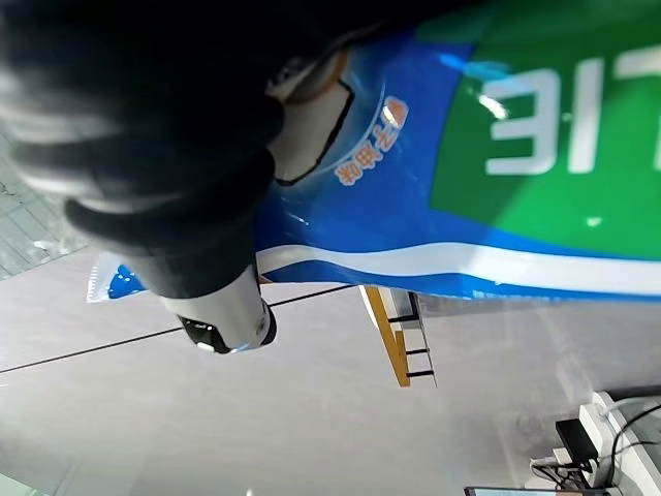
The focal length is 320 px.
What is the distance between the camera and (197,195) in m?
0.065

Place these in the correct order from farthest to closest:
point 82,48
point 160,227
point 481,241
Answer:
point 481,241 > point 160,227 > point 82,48

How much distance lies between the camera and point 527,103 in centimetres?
7.2

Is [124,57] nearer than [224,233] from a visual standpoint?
Yes

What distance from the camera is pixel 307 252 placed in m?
0.113

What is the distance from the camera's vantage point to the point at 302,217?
0.348 ft

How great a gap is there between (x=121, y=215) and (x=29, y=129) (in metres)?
0.018

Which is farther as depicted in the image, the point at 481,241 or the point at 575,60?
the point at 481,241

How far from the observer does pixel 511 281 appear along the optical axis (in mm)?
88

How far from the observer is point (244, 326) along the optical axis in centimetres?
9.8

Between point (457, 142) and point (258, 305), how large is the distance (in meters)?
0.071

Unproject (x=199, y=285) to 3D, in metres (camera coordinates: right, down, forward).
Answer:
(-0.027, 0.005, 0.078)

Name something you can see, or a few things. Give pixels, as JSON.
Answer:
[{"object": "tube", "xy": [495, 208]}]

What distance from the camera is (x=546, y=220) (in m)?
0.076

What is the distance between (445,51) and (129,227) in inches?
2.92

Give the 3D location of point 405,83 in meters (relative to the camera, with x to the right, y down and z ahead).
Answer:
(0.024, -0.046, 0.083)

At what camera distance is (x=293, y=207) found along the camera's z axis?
0.346ft
